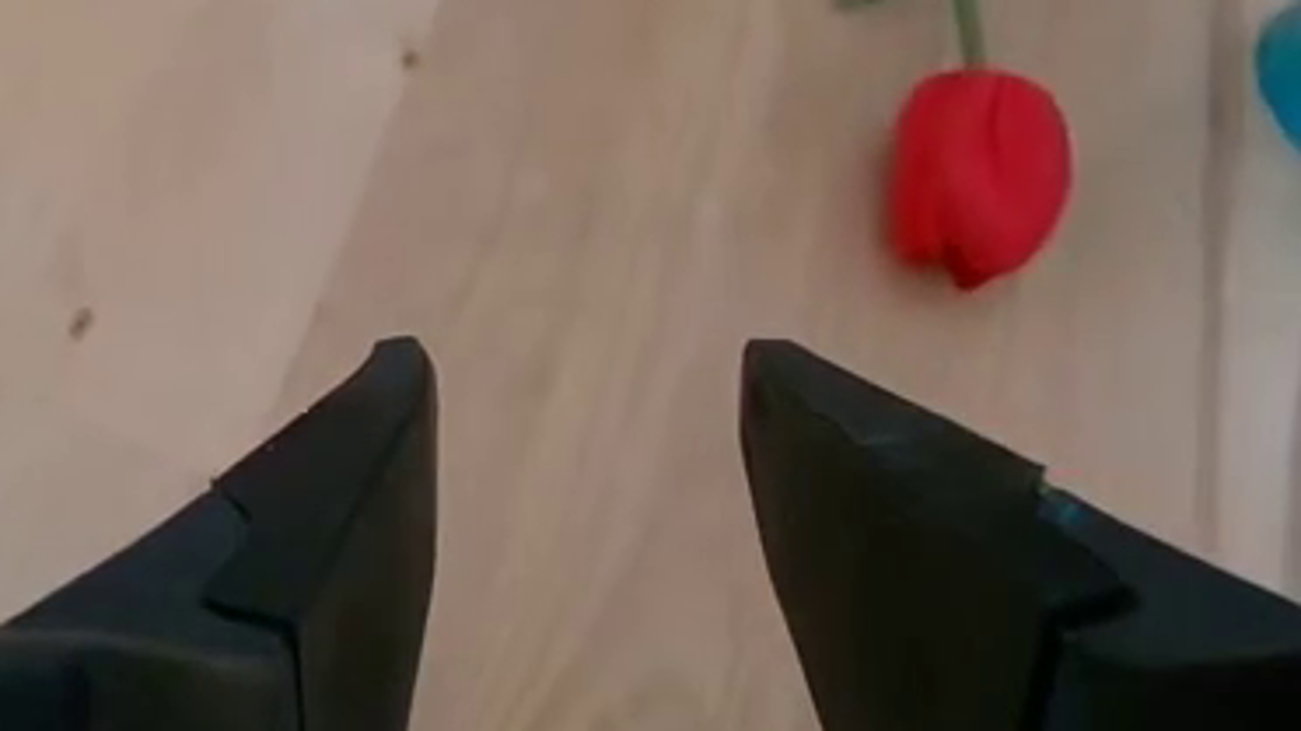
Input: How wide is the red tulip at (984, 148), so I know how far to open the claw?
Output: 3.6 centimetres.
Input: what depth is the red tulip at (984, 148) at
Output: 23.0 centimetres.
